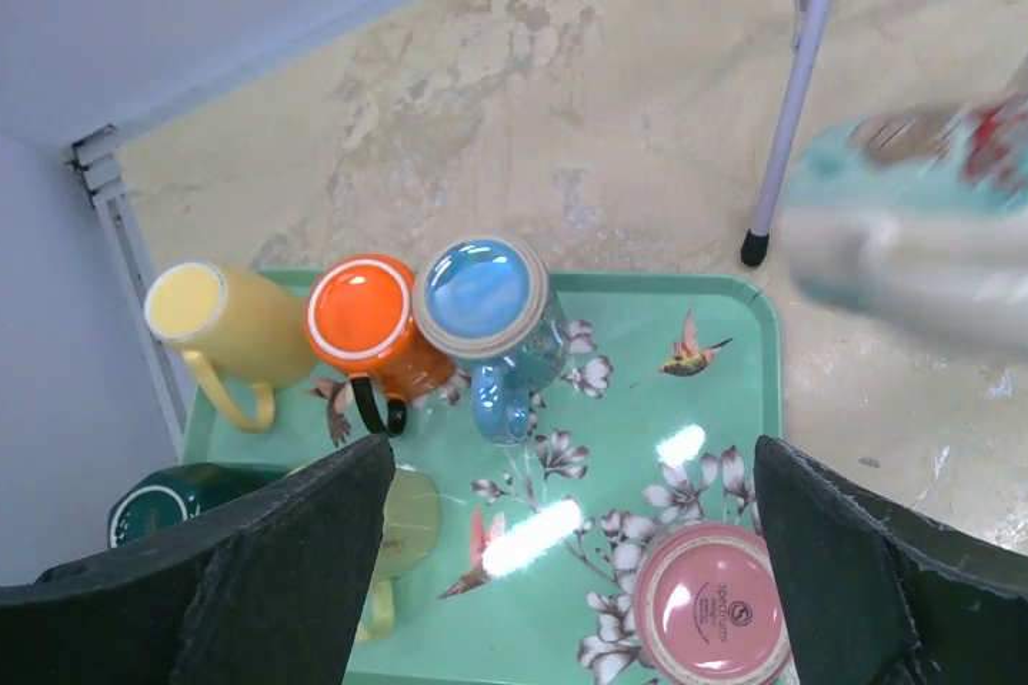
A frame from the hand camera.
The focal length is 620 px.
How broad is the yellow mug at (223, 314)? 8.0 centimeters
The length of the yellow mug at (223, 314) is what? 11.7 centimeters
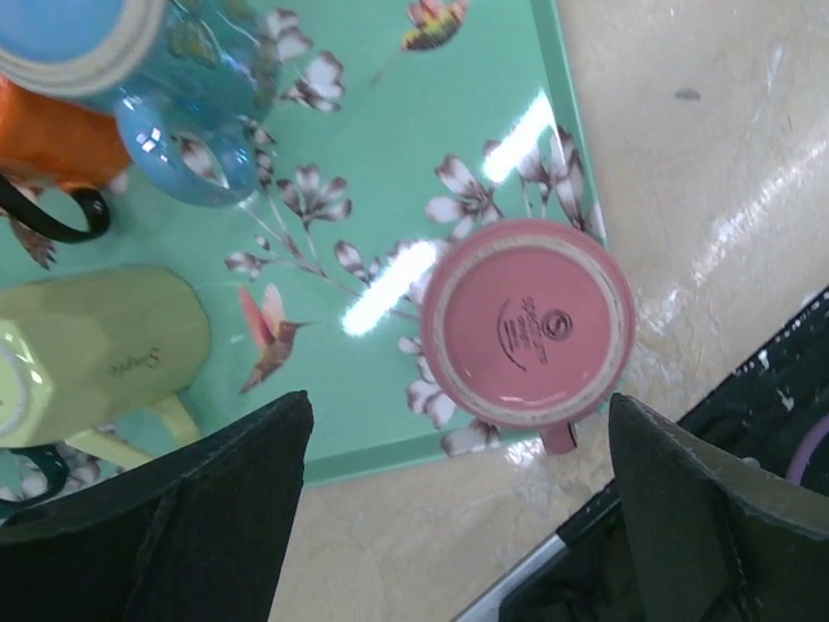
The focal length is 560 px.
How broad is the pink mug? 8.3 centimeters
